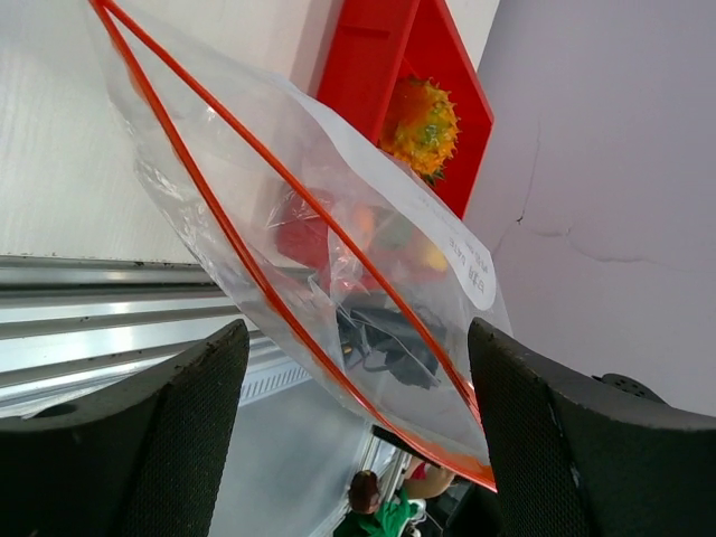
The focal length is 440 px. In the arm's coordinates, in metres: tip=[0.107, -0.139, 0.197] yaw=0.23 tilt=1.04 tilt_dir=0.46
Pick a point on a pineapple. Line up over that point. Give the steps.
Pineapple: at (418, 133)
Spot straight below the gripper: (38, 184)
Gap right in the picture: about 0.312 m
Gap up in the picture: about -0.068 m, after correcting for the viewing angle (in raw pixels, the point is above the landing spot)
Picture right, in the arm's axes = (cos(yaw), sin(yaw)) = (cos(0.23), sin(0.23)) = (0.974, 0.228)
Picture up, in the arm's axes = (-sin(yaw), cos(yaw)) = (-0.228, 0.974)
Move = gap right * picture right + gap up * picture up = 0.312 * (0.974, 0.228) + (-0.068) * (-0.228, 0.974) = (0.319, 0.005) m
Target = tip + move = (0.107, -0.139) + (0.319, 0.005) = (0.426, -0.134) m
Distance to move = sqrt(0.319^2 + 0.005^2) = 0.319 m
Already lined up (within 0.02 m)? 0.319 >= 0.02, so no
